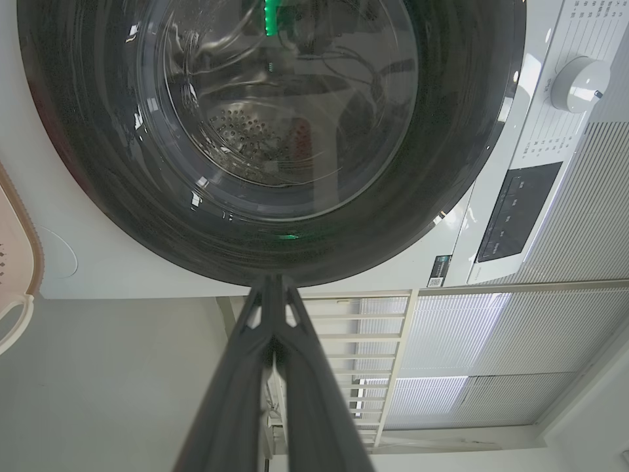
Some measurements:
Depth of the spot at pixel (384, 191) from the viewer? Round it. approx. 39 cm
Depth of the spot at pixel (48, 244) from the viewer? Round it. approx. 40 cm
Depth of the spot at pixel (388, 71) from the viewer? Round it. approx. 33 cm
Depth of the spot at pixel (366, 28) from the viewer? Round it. approx. 30 cm
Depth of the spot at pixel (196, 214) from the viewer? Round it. approx. 40 cm
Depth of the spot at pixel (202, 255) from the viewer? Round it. approx. 40 cm
